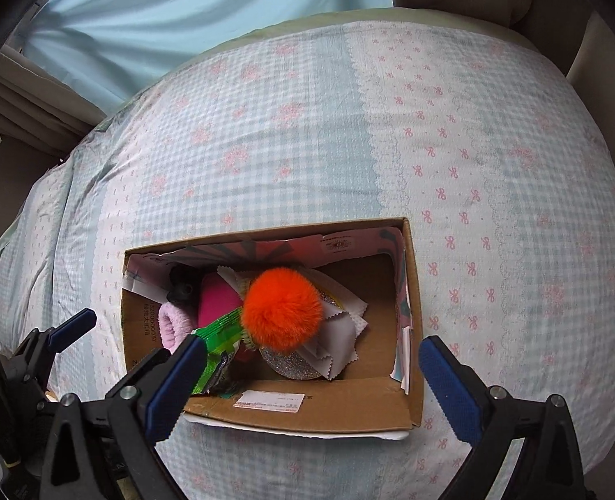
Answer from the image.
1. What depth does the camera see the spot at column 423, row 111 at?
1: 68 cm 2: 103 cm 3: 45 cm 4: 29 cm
4
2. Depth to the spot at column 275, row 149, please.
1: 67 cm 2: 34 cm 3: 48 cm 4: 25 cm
2
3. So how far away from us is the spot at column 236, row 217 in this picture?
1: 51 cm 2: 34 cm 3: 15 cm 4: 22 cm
2
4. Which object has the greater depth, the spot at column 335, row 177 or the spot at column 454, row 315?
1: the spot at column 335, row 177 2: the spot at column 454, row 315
1
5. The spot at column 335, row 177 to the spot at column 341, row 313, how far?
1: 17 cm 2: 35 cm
1
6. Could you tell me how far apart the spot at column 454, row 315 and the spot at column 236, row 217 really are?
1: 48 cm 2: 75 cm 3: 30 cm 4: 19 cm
3
